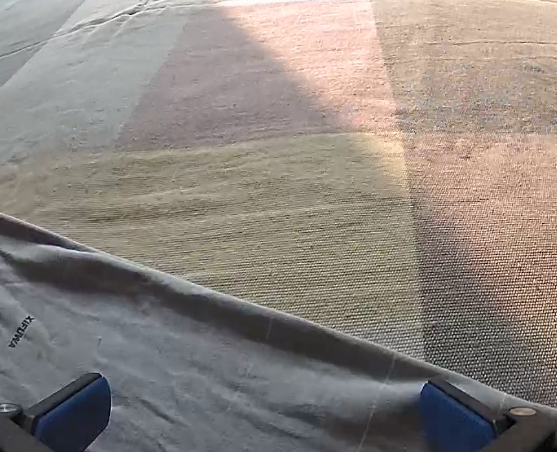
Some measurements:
I'm checking: the surface at (433, 339) further than 0.37 meters from the camera?
no
What's the distance from my viewpoint to the surface at (237, 273)? (Unit: metres) Number only.
0.196
How far from the camera would you say the surface at (296, 39) is? (Unit: metres) Number only.
0.332
Camera-to-surface at (436, 189) range? (Unit: metres) Number only.
0.216
Give me the depth of the surface at (237, 187). (Unit: metres) Number only.
0.231
